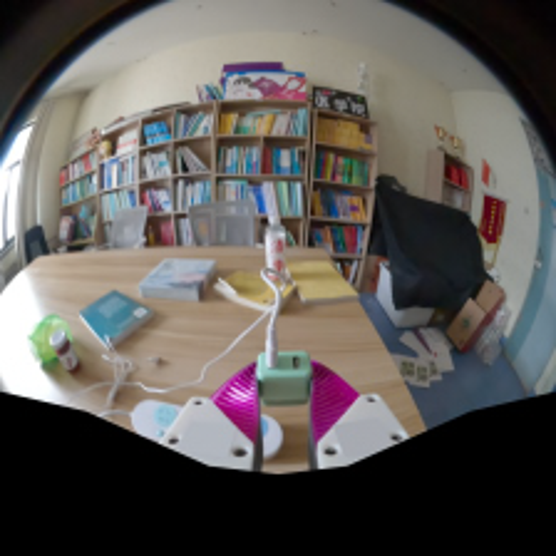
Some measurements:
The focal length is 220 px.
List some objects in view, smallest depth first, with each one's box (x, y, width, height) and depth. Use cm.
- white power strip: [132, 400, 151, 59], 23.1 cm
- blue book: [79, 290, 75, 58], 45.4 cm
- thick gray book: [139, 258, 77, 42], 61.2 cm
- open yellow book: [213, 271, 82, 39], 61.9 cm
- clear plastic bottle: [266, 216, 19, 57], 63.0 cm
- open yellow book: [288, 261, 69, 42], 69.2 cm
- gray chair: [189, 199, 67, 47], 140.9 cm
- cardboard box: [377, 261, 57, 67], 156.6 cm
- wooden bookshelf: [305, 109, 72, 181], 164.8 cm
- gray chair: [107, 206, 39, 42], 169.6 cm
- wooden bookshelf: [424, 149, 50, 64], 171.2 cm
- wooden bookshelf: [213, 99, 97, 147], 194.8 cm

